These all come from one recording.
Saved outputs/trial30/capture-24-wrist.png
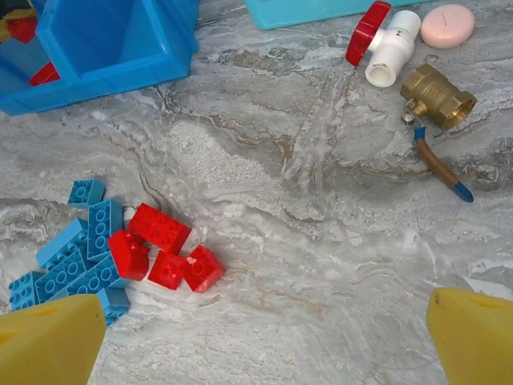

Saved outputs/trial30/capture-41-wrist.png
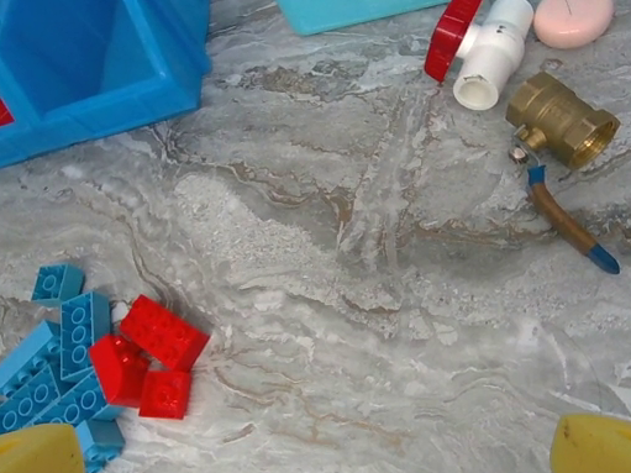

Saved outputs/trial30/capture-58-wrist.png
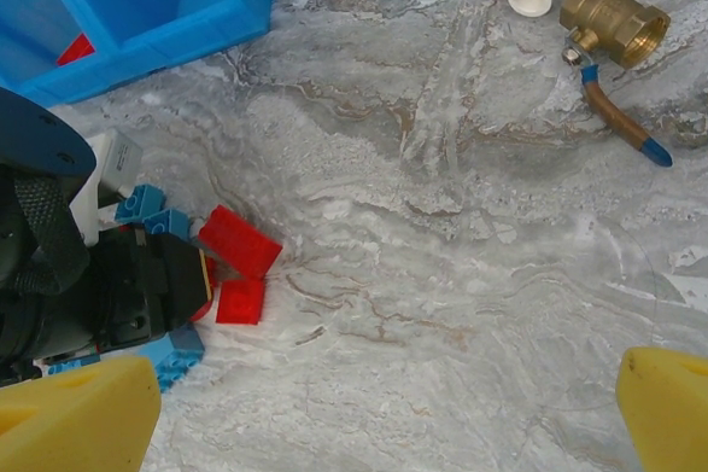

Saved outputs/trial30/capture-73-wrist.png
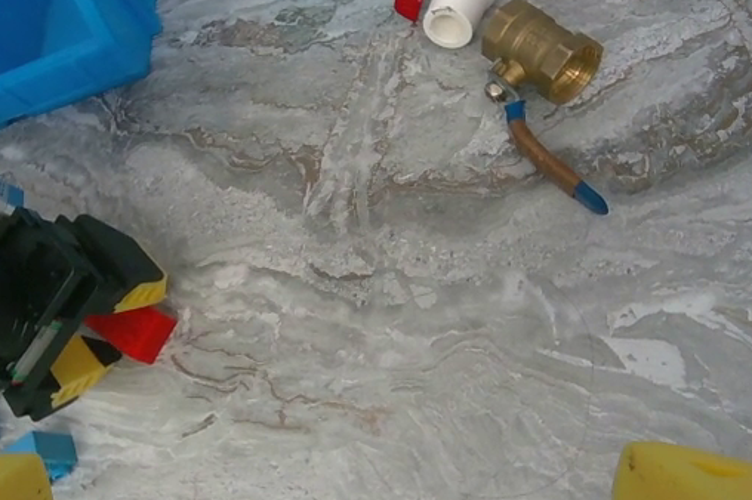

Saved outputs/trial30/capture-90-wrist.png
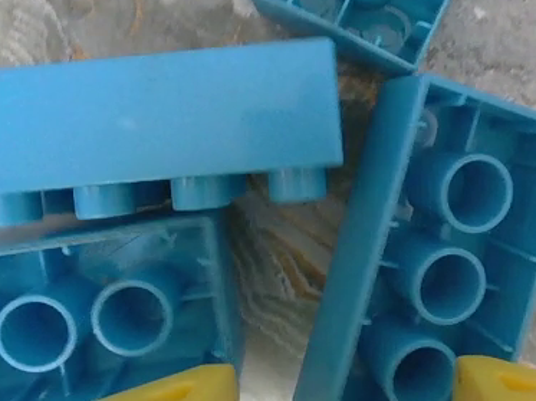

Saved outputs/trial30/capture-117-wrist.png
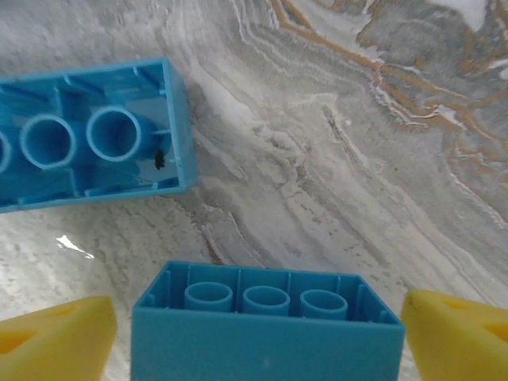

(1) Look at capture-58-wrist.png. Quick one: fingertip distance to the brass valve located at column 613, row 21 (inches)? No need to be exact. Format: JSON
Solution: {"value_in": 11}
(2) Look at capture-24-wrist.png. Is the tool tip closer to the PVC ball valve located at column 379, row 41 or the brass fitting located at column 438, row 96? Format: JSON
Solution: {"value": "brass fitting"}
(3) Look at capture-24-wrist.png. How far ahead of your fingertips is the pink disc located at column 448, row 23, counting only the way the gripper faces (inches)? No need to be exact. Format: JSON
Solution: {"value_in": 12}
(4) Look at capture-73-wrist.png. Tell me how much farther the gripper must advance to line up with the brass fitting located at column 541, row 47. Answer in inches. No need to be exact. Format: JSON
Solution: {"value_in": 10}
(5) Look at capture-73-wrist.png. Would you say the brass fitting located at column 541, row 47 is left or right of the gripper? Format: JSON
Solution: {"value": "right"}
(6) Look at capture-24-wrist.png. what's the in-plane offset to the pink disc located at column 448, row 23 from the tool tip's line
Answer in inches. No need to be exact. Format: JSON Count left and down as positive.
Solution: {"left_in": -7, "down_in": -3}
